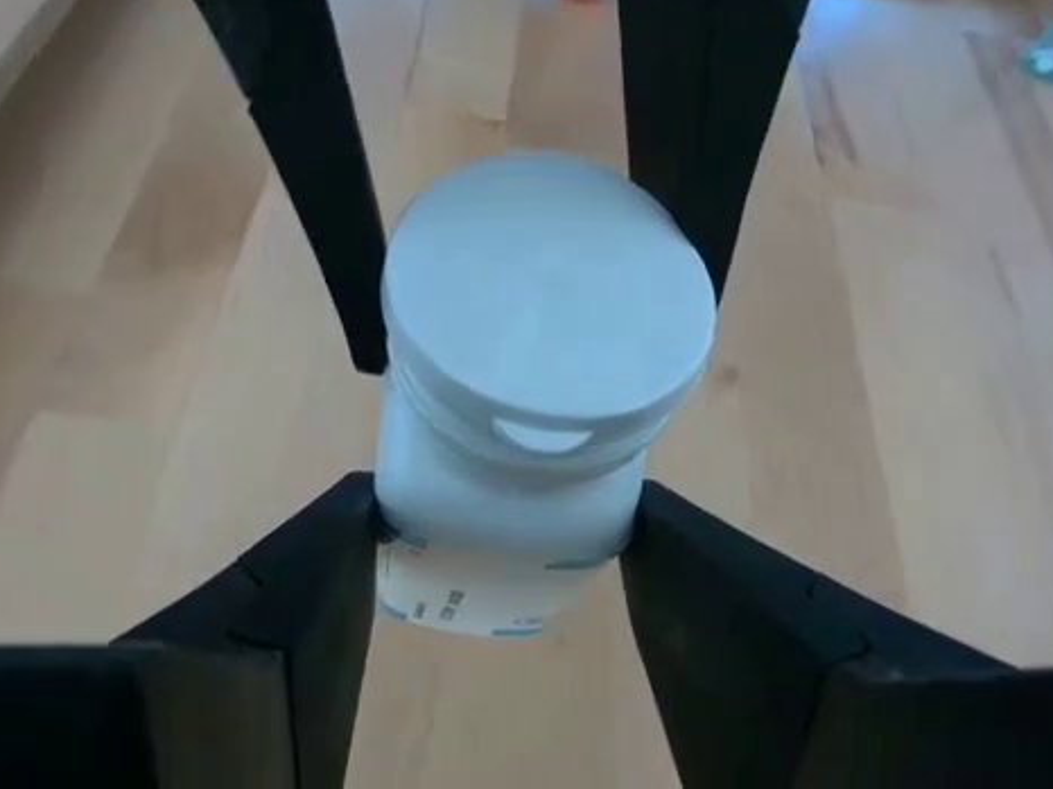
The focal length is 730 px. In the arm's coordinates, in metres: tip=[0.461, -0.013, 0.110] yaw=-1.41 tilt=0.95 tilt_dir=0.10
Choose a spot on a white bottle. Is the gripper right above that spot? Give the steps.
White bottle: pixel (547, 279)
Spot straight below the gripper: (508, 516)
Offset right in the picture: about -0.002 m
Offset up in the picture: about 0.011 m
Picture right, in the arm's axes = (cos(yaw), sin(yaw)) = (cos(-1.41), sin(-1.41)) = (0.160, -0.987)
Picture up, in the arm's axes = (-sin(yaw), cos(yaw)) = (0.987, 0.160)
Move = offset right * picture right + offset up * picture up = -0.002 * (0.160, -0.987) + 0.011 * (0.987, 0.160) = (0.011, 0.004) m
Goal = tip + move = (0.461, -0.013) + (0.011, 0.004) = (0.472, -0.009) m
Distance to move = sqrt(0.011^2 + 0.004^2) = 0.012 m
Lined up (within 0.02 m)? 0.012 < 0.02, so yes
